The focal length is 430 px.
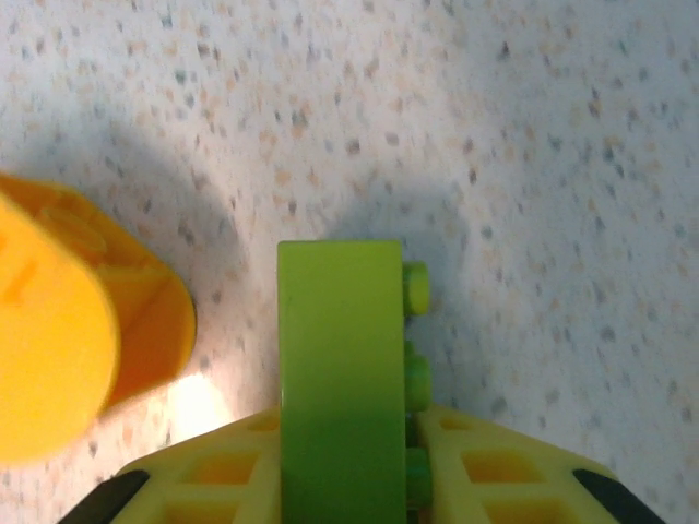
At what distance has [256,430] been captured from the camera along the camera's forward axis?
3.02 inches

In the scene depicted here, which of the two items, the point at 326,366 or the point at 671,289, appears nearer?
the point at 326,366

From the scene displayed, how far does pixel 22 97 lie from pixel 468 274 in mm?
115

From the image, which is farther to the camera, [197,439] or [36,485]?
[36,485]

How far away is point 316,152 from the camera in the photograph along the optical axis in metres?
0.099

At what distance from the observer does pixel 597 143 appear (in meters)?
0.095

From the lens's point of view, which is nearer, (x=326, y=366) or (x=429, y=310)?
(x=326, y=366)

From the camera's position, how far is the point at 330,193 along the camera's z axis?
98 mm

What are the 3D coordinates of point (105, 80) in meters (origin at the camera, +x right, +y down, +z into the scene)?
(-0.059, -0.045, 0.102)

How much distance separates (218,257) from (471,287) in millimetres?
58

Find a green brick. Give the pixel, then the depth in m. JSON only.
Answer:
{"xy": [339, 360], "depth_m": 0.068}

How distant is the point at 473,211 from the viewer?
0.097 metres

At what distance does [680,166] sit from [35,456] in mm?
138

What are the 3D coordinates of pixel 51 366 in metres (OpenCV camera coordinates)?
(-0.048, 0.016, 0.068)

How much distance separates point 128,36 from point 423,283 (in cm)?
9.3

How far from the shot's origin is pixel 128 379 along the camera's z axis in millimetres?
74

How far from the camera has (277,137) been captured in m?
0.100

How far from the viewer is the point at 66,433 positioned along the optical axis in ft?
0.222
